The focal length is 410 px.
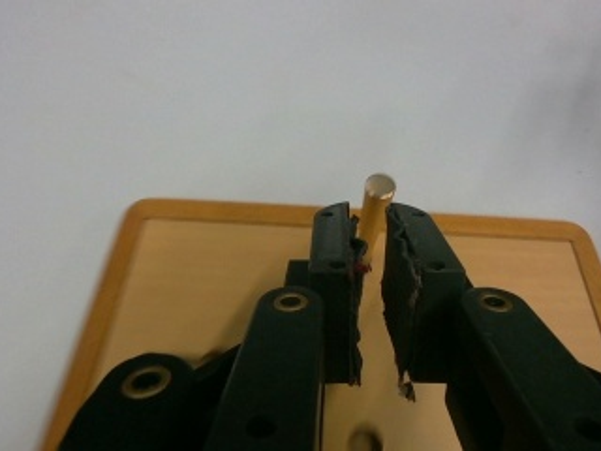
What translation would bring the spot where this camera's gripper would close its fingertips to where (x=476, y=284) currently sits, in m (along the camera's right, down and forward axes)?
(0.051, 0.016, 0.042)

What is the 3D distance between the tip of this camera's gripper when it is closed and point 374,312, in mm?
42

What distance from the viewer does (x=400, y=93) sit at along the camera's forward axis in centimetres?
21.6

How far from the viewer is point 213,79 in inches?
8.74

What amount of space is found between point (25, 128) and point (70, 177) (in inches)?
1.66

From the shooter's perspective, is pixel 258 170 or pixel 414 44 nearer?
pixel 258 170

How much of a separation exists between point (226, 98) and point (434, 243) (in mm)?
161

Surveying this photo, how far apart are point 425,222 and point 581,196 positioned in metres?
0.130

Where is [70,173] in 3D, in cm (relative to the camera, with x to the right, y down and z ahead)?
(-10.2, -2.3, 18.8)

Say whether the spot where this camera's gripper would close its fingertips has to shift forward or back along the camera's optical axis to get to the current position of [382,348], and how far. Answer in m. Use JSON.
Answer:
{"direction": "forward", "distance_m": 0.021}

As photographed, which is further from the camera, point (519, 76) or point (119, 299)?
point (519, 76)

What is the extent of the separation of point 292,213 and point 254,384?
0.122 meters

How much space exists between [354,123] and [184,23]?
12.8 cm

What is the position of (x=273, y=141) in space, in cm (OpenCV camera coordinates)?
(-1.3, -4.0, 19.7)

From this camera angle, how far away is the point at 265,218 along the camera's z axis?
17.2 cm

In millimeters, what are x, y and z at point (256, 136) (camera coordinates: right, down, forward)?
(-21, -43, 199)

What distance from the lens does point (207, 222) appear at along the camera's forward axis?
0.172 m

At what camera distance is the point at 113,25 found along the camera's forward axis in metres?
0.250

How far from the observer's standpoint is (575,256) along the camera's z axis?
0.526 feet

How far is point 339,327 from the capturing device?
79 millimetres

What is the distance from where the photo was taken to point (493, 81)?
221mm

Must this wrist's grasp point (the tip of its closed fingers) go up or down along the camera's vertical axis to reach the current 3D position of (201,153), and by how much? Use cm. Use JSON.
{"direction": "up", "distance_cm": 4.1}

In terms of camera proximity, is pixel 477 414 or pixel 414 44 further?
pixel 414 44

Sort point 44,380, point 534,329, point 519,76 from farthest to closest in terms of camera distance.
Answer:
point 519,76 > point 44,380 > point 534,329

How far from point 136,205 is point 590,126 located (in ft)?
0.741

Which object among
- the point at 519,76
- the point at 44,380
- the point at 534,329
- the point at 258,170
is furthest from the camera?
the point at 519,76

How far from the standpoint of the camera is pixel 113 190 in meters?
0.183
